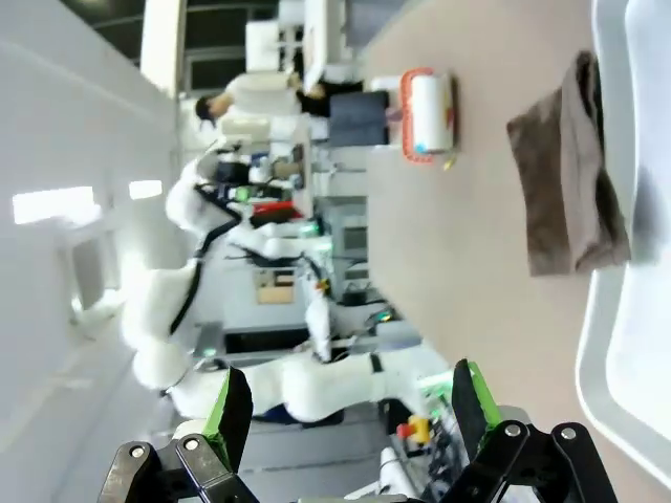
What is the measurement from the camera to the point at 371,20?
2.863m

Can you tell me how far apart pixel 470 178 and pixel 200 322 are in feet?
18.775

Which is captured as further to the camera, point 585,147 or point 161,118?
point 161,118

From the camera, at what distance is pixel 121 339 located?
310.8 cm

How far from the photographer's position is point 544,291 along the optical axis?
342 mm

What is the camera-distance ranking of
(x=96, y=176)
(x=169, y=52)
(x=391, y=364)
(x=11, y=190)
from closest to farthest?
1. (x=391, y=364)
2. (x=11, y=190)
3. (x=96, y=176)
4. (x=169, y=52)

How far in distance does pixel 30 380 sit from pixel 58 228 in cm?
109.3

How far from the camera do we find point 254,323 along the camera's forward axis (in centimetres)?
572.3

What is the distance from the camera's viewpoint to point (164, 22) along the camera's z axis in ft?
14.304

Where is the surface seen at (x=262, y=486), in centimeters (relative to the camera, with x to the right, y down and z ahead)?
(-66.5, 208.4, 303.6)

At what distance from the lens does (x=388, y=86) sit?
0.519m

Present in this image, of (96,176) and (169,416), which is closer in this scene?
(96,176)

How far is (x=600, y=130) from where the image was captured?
0.747 ft

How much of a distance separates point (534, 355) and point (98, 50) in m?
3.832

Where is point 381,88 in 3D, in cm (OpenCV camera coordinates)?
(6.8, -25.2, 52.6)

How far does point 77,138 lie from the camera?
8.050 ft

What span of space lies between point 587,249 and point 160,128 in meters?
5.368

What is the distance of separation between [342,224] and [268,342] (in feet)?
12.690

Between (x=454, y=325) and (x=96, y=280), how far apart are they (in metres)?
3.118

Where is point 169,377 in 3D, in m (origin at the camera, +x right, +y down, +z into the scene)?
(-0.378, 0.270, 0.788)

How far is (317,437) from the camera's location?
140.82 inches

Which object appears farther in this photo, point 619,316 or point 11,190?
point 11,190

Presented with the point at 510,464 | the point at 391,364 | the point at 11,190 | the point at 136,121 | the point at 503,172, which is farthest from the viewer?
the point at 136,121
